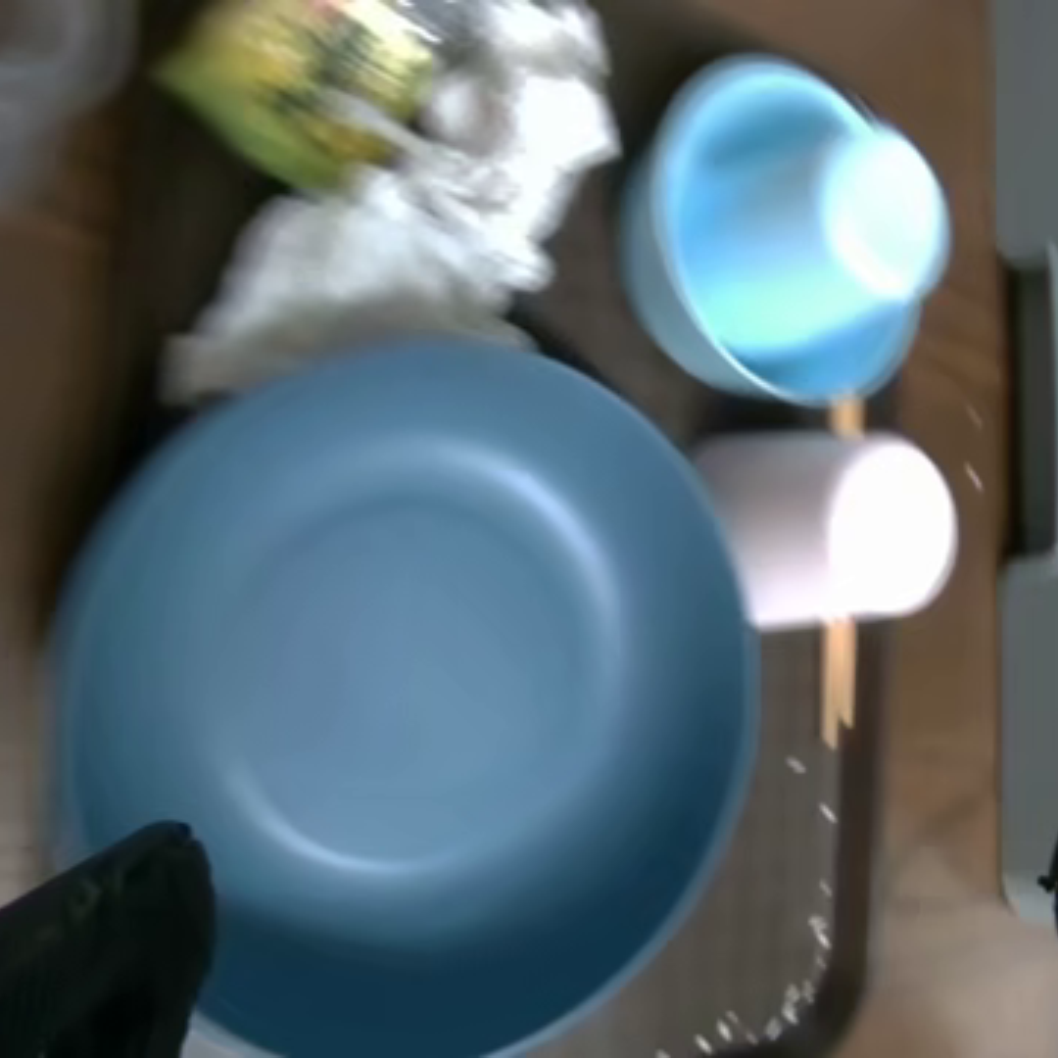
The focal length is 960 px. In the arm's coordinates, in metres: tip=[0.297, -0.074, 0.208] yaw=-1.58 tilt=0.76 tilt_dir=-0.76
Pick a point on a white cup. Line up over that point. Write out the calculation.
White cup: pixel (839, 515)
Where the gripper would land: (218, 688)
Error right in the picture ≈ 0.166 m
Error up in the picture ≈ 0.054 m
Picture right, in the arm's axes = (cos(yaw), sin(yaw)) = (cos(-1.58), sin(-1.58)) = (-0.009, -1.000)
Picture up, in the arm's axes = (-sin(yaw), cos(yaw)) = (1.000, -0.009)
Move = error right × picture right + error up × picture up = 0.166 × (-0.009, -1.000) + 0.054 × (1.000, -0.009) = (0.053, -0.166) m
Target = tip + move = (0.297, -0.074) + (0.053, -0.166) = (0.350, -0.240) m
Distance to move = √(0.053² + (-0.166)²) = 0.174 m
Already lined up (within 0.02 m)? 0.174 ≥ 0.02, so no
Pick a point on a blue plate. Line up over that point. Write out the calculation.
Blue plate: pixel (407, 645)
Where the gripper would land: (218, 688)
Error right in the picture ≈ 0.056 m
Error up in the picture ≈ 0.012 m
Picture right, in the arm's axes = (cos(yaw), sin(yaw)) = (cos(-1.58), sin(-1.58)) = (-0.009, -1.000)
Picture up, in the arm's axes = (-sin(yaw), cos(yaw)) = (1.000, -0.009)
Move = error right × picture right + error up × picture up = 0.056 × (-0.009, -1.000) + 0.012 × (1.000, -0.009) = (0.011, -0.056) m
Target = tip + move = (0.297, -0.074) + (0.011, -0.056) = (0.308, -0.130) m
Distance to move = √(0.011² + (-0.056)²) = 0.057 m
Already lined up (within 0.02 m)? 0.057 ≥ 0.02, so no
